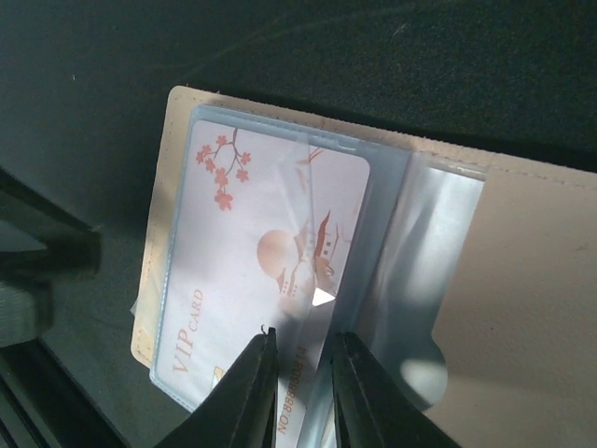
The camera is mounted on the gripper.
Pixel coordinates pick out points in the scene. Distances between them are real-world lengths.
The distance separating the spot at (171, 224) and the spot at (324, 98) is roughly 2.3 in.
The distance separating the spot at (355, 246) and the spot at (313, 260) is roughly 0.4 in.
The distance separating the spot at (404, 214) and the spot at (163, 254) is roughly 3.4 in.
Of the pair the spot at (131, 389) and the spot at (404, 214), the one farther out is the spot at (131, 389).
